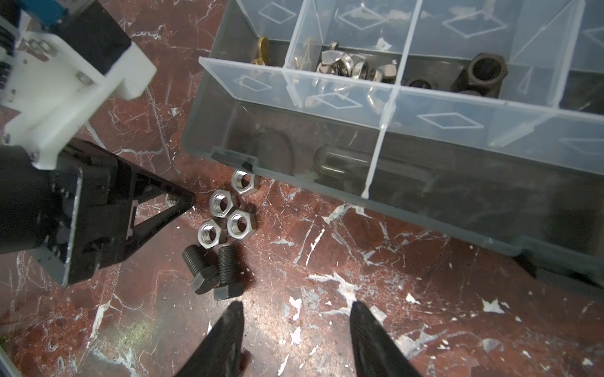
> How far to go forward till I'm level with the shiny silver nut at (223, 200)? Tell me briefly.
The shiny silver nut at (223, 200): 12.4 cm.
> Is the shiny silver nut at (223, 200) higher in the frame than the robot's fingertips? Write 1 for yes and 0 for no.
1.
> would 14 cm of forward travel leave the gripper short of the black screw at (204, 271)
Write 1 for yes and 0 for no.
0
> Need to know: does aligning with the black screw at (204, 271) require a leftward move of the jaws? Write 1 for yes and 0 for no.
1
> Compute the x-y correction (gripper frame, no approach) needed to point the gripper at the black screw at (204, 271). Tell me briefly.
Move 7.5 cm to the left and 5.4 cm down.
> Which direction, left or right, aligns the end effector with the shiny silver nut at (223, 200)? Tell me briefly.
The shiny silver nut at (223, 200)? left.
